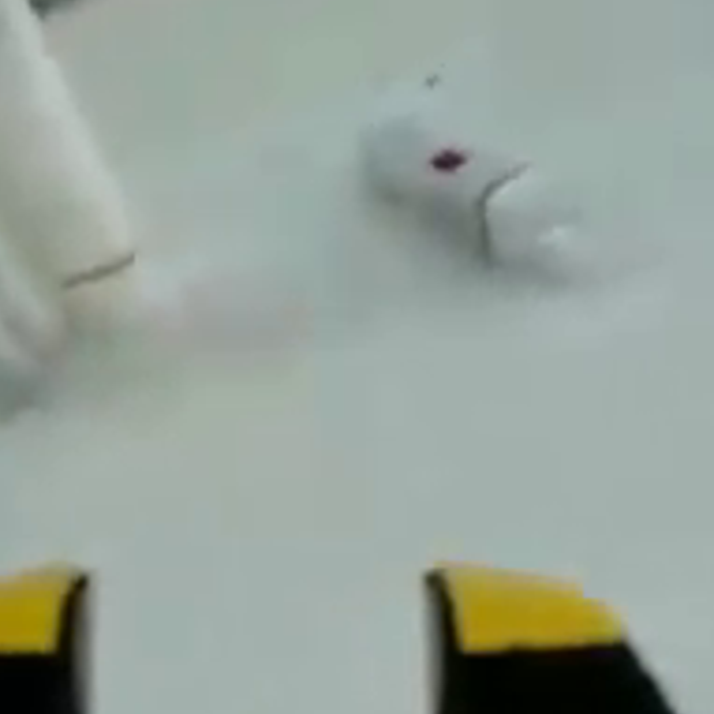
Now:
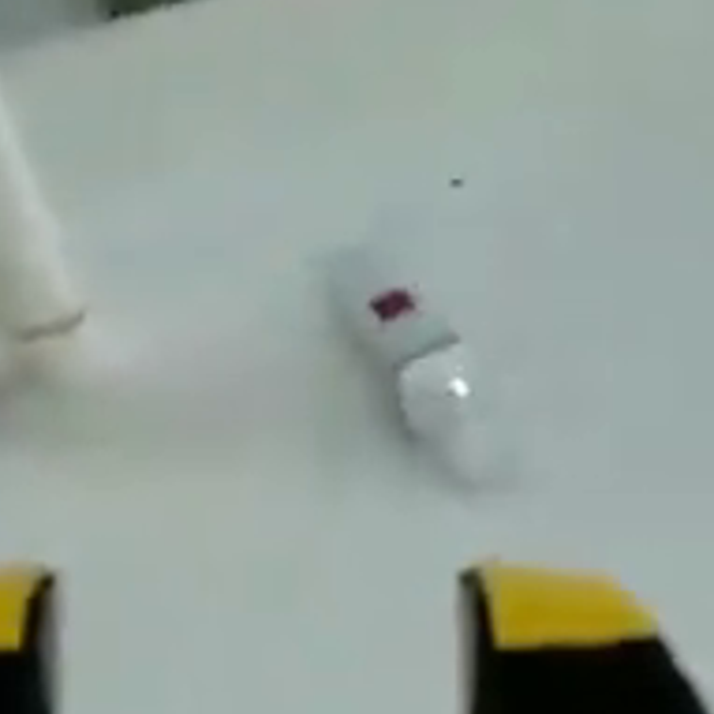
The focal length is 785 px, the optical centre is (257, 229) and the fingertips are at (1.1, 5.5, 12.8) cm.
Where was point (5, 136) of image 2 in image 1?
[46, 68]
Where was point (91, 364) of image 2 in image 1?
[139, 302]
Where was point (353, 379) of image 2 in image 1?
[423, 239]
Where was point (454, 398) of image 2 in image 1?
[539, 214]
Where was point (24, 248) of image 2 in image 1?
[73, 183]
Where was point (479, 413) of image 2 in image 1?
[570, 219]
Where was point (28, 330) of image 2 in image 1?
[77, 277]
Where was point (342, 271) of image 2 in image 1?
[384, 150]
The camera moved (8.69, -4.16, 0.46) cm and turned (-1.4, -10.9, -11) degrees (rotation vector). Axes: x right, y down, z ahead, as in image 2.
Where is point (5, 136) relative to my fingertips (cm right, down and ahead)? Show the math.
In image 1: (46, 68)
Lens distortion: small
With the camera's turn undone = (46, 68) rotated by (1.4, 10.9, 11) degrees = (234, 30)
Parallax in x = 234 - 5 = 229 px
Pixels from centre = 234 - 257 = -23 px
Depth = (focal length * move right - pixels from centre * move ahead) / parallax = (785 * 8.69 - (-23) * 0.46) / 229 = (6821.65 - (-10.58)) / 229 = 6832.23 / 229 = 29.8 cm
Right of the camera ≈ -10.0 cm
Down from the camera ≈ -3.7 cm
Offset = (right, down, depth) - fingertips = (-10.0, -3.7, 29.8) - (1.1, 5.5, 12.8) = (-11.1, -9.2, 17.0) cm
Between the fingers? no
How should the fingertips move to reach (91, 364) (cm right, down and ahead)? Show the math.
In image 1: (139, 302)
Lens distortion: small
With the camera's turn undone = (139, 302) rotated by (1.4, 10.9, 11) degrees = (279, 273)
Parallax in x = 279 - 91 = 188 px
Pixels from centre = 279 - 257 = 22 px
Depth = (focal length * move right - pixels from centre * move ahead) / parallax = (785 * 8.69 - 22 * 0.46) / 188 = (6821.65 - 10.12) / 188 = 6811.53 / 188 = 36.2 cm
Right of the camera ≈ -7.9 cm
Down from the camera ≈ 6.4 cm
Offset = (right, down, depth) - fingertips = (-7.9, 6.4, 36.2) - (1.1, 5.5, 12.8) = (-9.0, 0.9, 23.4) cm
Between the fingers? no
